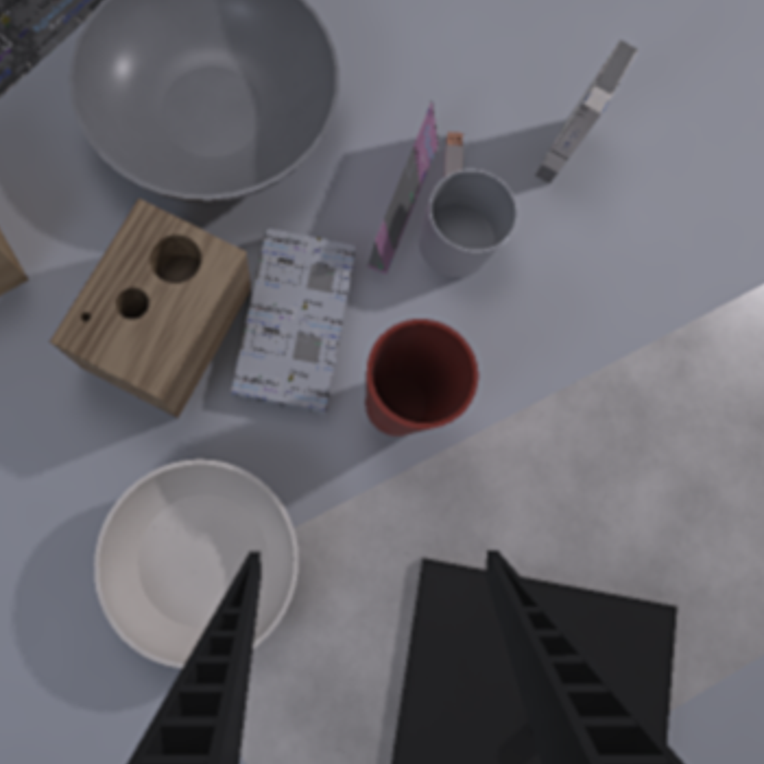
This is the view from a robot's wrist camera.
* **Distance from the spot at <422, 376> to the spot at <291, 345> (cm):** 9.4
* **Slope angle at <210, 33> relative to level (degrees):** 31
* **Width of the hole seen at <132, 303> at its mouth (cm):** 2.1
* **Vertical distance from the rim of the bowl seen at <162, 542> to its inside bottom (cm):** 3.4
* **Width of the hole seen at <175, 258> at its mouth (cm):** 3.3
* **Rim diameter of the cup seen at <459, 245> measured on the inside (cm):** 5.9
